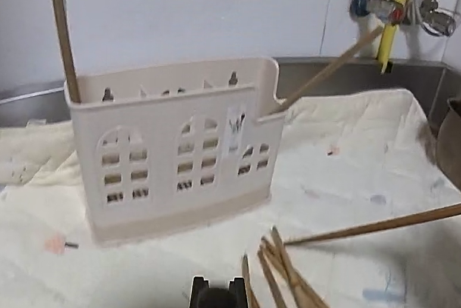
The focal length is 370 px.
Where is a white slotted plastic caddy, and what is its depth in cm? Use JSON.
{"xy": [177, 145], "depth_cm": 29.3}
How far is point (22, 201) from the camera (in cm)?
34.6
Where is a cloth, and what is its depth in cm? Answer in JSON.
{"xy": [12, 293], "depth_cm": 27.1}
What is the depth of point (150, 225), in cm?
33.6
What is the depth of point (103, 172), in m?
0.283
